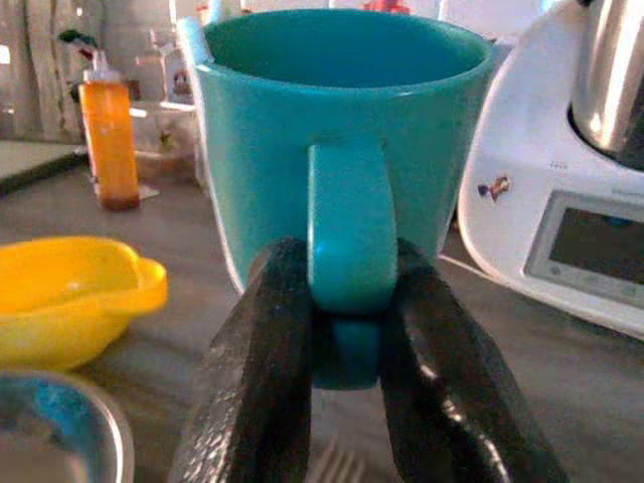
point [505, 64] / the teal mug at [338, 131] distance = 40.0 cm
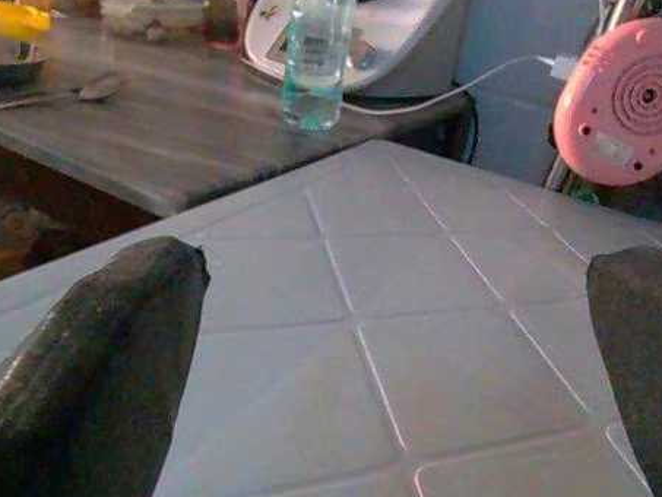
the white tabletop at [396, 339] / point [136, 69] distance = 62.4 cm
